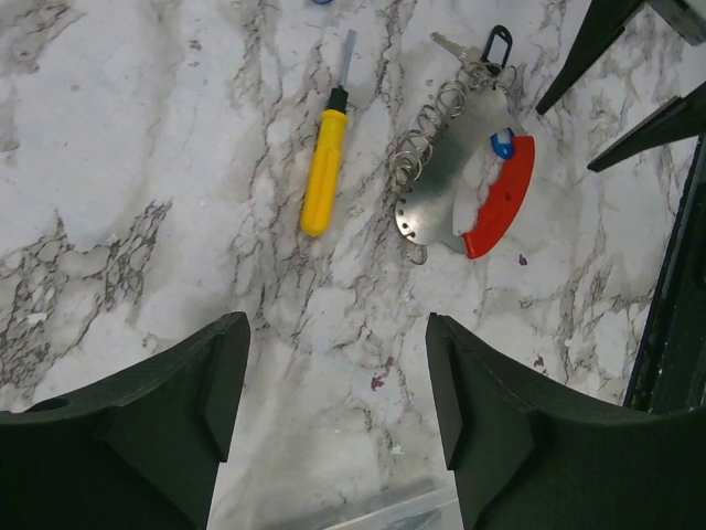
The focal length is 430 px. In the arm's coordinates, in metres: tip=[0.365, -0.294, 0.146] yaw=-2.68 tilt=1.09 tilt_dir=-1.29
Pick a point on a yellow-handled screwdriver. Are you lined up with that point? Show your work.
Yellow-handled screwdriver: pixel (320, 198)
Where the gripper would land if lowered vertically: (278, 337)
Offset right in the image ~ 0.020 m
Offset up in the image ~ 0.085 m
Image right, in the arm's axes = (cos(yaw), sin(yaw)) = (cos(-2.68), sin(-2.68)) = (-0.895, -0.445)
Image up, in the arm's axes = (-sin(yaw), cos(yaw)) = (0.445, -0.895)
Move = offset right * image right + offset up * image up = 0.020 * (-0.895, -0.445) + 0.085 * (0.445, -0.895) = (0.020, -0.085) m
New position = tip + move = (0.365, -0.294) + (0.020, -0.085) = (0.385, -0.379) m
Length of the move = sqrt(0.020**2 + (-0.085)**2) = 0.087 m
Lined up (within 0.02 m)? 0.087 >= 0.02, so no
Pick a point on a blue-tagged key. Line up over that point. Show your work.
Blue-tagged key: pixel (501, 140)
Where the gripper would land if lowered vertically: (278, 337)
Offset right in the image ~ 0.171 m
Offset up in the image ~ 0.156 m
Image right, in the arm's axes = (cos(yaw), sin(yaw)) = (cos(-2.68), sin(-2.68)) = (-0.895, -0.445)
Image up, in the arm's axes = (-sin(yaw), cos(yaw)) = (0.445, -0.895)
Move = offset right * image right + offset up * image up = 0.171 * (-0.895, -0.445) + 0.156 * (0.445, -0.895) = (-0.084, -0.216) m
New position = tip + move = (0.365, -0.294) + (-0.084, -0.216) = (0.281, -0.510) m
Length of the move = sqrt((-0.084)**2 + (-0.216)**2) = 0.232 m
Lined up before the move (within 0.02 m)? 0.232 >= 0.02, so no
